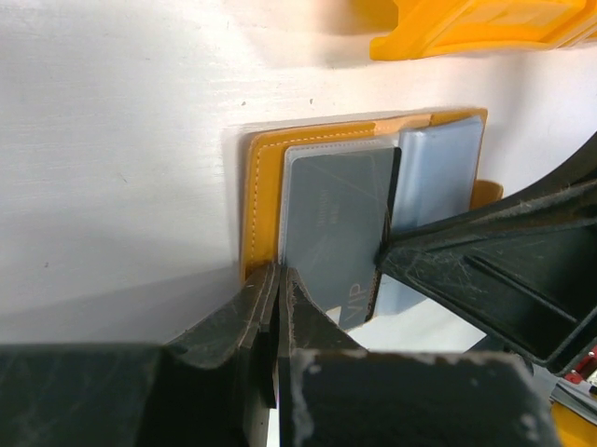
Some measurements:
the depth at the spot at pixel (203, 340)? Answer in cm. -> That's 7.8 cm.
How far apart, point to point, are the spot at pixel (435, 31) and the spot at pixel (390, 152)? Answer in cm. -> 5.8 cm
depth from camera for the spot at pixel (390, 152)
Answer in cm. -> About 16.8 cm from the camera.
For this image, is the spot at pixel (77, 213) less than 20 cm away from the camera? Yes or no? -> yes
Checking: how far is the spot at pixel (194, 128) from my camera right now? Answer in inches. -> Depth: 4.5 in.
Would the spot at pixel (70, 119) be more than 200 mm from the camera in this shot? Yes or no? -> no
